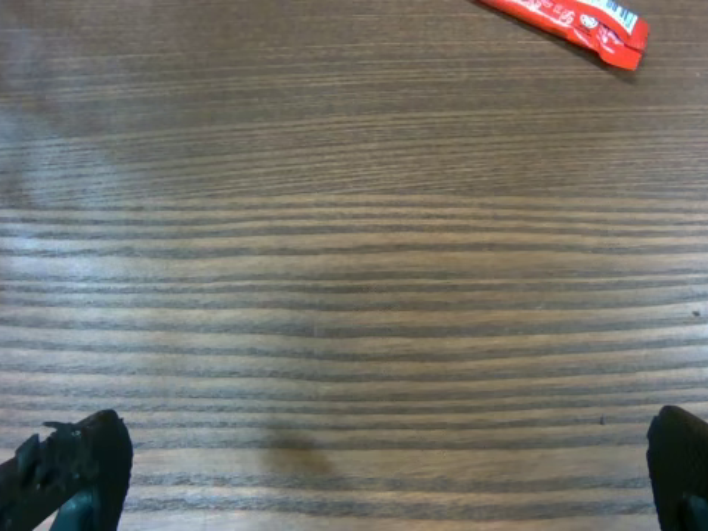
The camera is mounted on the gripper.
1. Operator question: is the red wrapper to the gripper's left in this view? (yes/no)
No.
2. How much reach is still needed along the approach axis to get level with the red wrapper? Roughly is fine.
About 6 inches.
